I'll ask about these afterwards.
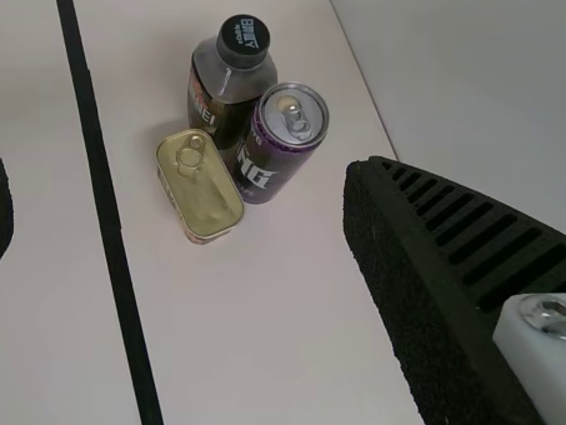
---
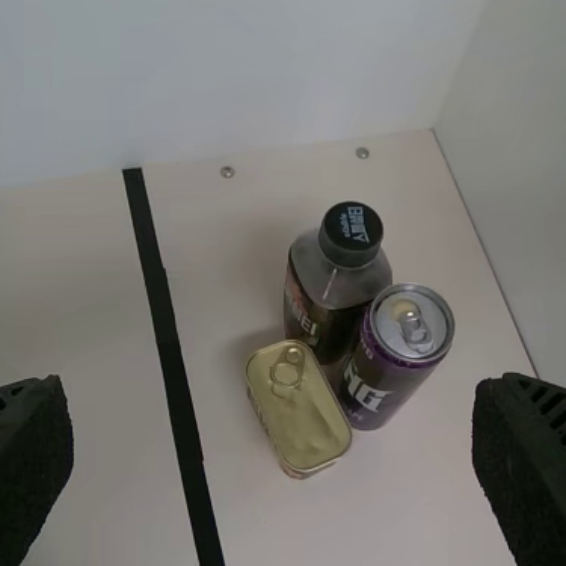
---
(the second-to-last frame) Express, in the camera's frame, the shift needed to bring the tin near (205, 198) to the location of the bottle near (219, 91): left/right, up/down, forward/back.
0.5 inches to the right / 3.6 inches up / 1.7 inches back

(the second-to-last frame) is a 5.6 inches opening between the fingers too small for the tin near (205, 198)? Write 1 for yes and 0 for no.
0

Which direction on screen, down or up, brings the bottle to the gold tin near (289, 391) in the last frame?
down

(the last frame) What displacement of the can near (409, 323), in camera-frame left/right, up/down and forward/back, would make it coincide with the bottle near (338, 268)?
1.7 inches to the left / 1.5 inches up / 0.7 inches forward

